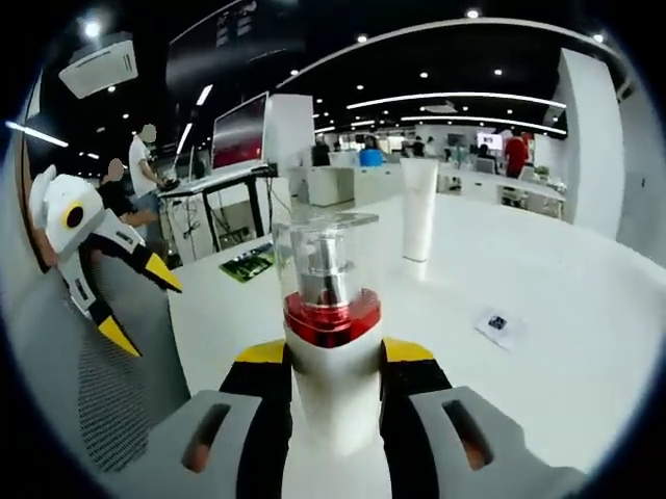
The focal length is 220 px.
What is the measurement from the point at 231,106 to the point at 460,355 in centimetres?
569.7

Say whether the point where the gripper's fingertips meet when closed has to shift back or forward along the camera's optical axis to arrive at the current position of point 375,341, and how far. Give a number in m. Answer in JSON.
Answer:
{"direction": "back", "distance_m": 0.041}

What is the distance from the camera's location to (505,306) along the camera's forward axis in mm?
238

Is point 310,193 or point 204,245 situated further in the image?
point 310,193

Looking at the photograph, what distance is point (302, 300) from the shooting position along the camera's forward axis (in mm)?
83

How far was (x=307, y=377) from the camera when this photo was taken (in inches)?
3.38

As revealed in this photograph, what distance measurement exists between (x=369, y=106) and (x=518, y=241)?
5721 millimetres

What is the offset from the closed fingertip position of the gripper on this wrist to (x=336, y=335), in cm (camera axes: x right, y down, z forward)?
(-1.1, -2.2, -4.9)

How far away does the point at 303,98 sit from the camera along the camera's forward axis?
412.6cm

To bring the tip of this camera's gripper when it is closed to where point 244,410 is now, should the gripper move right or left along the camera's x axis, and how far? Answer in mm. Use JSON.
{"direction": "left", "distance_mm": 39}

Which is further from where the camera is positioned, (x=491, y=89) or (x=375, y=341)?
(x=491, y=89)

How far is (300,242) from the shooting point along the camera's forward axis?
7.9 cm

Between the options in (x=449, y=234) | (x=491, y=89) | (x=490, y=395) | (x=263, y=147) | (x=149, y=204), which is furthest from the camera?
(x=491, y=89)

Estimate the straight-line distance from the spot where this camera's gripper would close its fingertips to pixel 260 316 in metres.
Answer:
0.19

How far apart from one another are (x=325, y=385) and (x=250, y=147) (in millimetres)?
691

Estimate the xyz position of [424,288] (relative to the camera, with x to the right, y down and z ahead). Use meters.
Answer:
(0.134, 0.065, 0.309)

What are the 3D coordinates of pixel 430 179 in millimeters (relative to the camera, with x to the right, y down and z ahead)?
(131, -91, 273)

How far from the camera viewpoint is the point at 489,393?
0.13 meters

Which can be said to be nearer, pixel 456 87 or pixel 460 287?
pixel 460 287

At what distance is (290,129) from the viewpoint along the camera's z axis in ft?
13.81

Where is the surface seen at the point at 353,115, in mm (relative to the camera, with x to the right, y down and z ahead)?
(469, -3287, 4877)

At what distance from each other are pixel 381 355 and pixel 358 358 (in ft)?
0.05

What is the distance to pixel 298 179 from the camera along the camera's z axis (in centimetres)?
441.3

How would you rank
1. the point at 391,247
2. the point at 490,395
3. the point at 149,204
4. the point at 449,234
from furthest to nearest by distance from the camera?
the point at 149,204, the point at 449,234, the point at 391,247, the point at 490,395

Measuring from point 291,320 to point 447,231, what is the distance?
536mm

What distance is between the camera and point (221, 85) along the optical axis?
2.96 meters

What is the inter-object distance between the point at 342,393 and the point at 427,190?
274 mm
